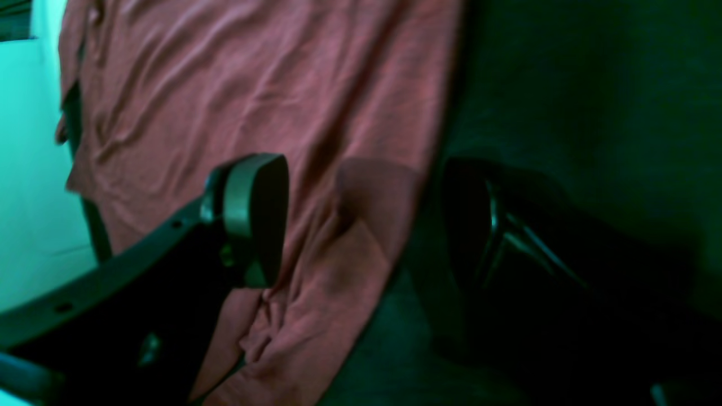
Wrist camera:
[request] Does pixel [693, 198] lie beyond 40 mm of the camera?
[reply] yes
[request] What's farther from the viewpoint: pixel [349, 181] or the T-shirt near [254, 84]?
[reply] the T-shirt near [254, 84]
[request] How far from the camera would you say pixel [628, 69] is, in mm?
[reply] approx. 77 mm
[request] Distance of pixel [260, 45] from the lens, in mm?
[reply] approx. 170 mm
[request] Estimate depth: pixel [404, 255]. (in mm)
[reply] approx. 134 mm
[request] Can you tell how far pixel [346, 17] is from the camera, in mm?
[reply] approx. 129 mm
